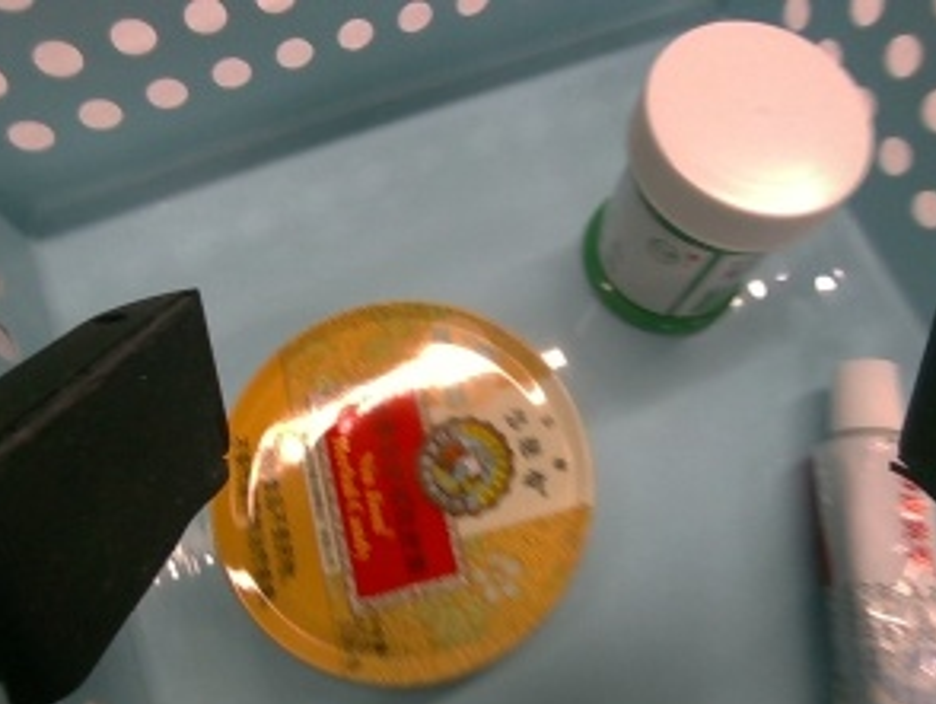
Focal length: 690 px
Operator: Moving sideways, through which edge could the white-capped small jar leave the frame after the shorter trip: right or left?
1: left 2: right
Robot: 2
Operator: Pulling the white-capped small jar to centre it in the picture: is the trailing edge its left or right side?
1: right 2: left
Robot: 1
